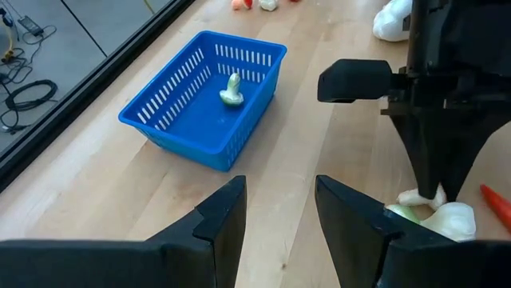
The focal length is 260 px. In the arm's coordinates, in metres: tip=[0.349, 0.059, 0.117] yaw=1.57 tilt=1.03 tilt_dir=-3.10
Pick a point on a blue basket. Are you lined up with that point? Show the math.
Blue basket: at (178, 112)
Going straight down, the gripper lands at: (281, 268)
Offset right in the image: about -0.109 m
Offset up in the image: about 0.165 m
Image right, in the arm's axes = (cos(yaw), sin(yaw)) = (cos(1.57), sin(1.57)) = (0.001, 1.000)
Image up, in the arm's axes = (-sin(yaw), cos(yaw)) = (-1.000, 0.001)
Move = offset right * image right + offset up * image up = -0.109 * (0.001, 1.000) + 0.165 * (-1.000, 0.001) = (-0.165, -0.109) m
Target = tip + move = (0.349, 0.059) + (-0.165, -0.109) = (0.184, -0.050) m
Distance to move = sqrt((-0.165)^2 + (-0.109)^2) = 0.198 m
Lined up (within 0.02 m)? 0.198 >= 0.02, so no
